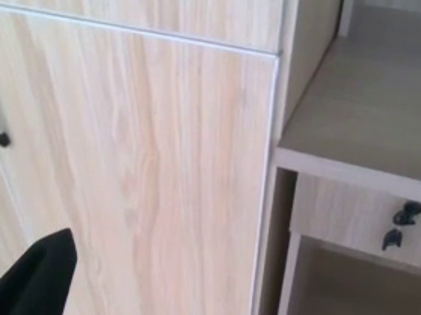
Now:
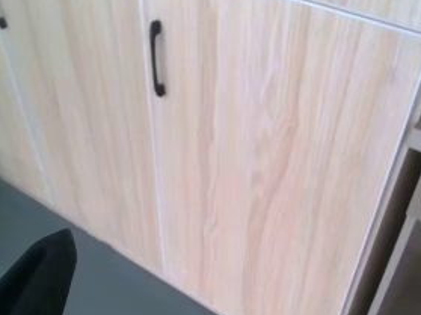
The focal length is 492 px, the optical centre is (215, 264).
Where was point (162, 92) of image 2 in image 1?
[6, 141]
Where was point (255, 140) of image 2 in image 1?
[119, 179]
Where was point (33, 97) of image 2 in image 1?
out of view
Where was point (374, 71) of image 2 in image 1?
[224, 95]
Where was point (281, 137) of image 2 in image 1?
[145, 173]
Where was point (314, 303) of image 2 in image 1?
out of view
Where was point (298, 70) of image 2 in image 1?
[145, 102]
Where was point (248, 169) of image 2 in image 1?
[119, 209]
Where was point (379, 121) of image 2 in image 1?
[241, 144]
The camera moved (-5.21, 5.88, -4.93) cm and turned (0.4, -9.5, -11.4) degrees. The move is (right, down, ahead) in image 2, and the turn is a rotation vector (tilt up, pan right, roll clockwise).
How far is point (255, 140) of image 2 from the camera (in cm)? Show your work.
Same point in image 1: (119, 179)
Lens distortion: small
Without the rotation = (119, 179) rotated by (-0.4, 9.5, 11.4) degrees = (219, 175)
Disparity in x = 219 - 255 = -36 px
Pixels from centre = 219 - 215 = 4 px
Depth = (focal length * move right - pixels from centre * move ahead) / disparity = (492 * (-5.21) - 4 * (-4.93)) / (-36) = (-2563.32 - (-19.72)) / (-36) = -2543.6 / (-36) = 70.7 cm
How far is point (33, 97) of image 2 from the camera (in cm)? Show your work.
Same point in image 1: out of view, so can't triangulate
Depth ~ 95.7 cm
